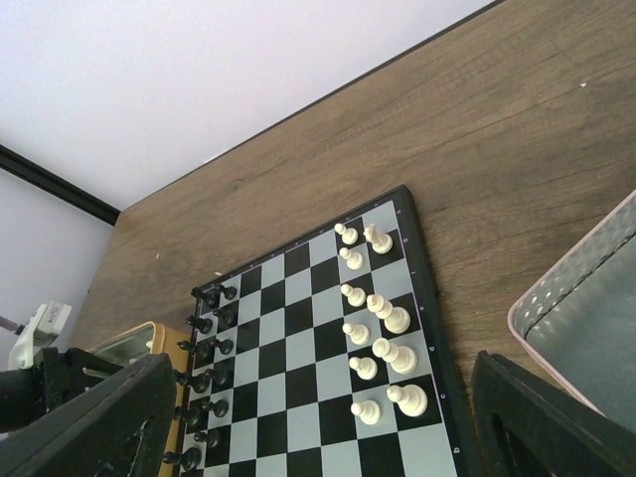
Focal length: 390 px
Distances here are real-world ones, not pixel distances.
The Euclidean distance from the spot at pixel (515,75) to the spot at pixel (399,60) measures 162 mm.
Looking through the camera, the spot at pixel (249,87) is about 577 mm away.
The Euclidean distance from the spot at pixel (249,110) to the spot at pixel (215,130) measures 79 mm.
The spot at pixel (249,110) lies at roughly 613 mm from the camera.
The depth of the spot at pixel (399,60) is 483 mm.
